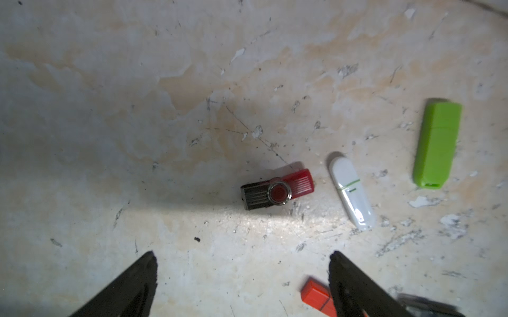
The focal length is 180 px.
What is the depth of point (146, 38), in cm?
13.4
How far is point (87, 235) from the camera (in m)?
0.156
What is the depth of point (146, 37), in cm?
13.4
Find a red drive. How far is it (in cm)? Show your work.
Position in the image: (274, 192)
Opposite edges: (242, 200), (313, 182)
Span in the image = √((313 − 242)² + (200 − 182)²) = 73 px
Real span ≈ 5.5 cm
Depth = focal length × real span ÷ span in the image = 180 × 5.5 ÷ 73 = 13.6 cm
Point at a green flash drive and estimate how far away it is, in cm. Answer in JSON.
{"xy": [441, 116], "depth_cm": 12.4}
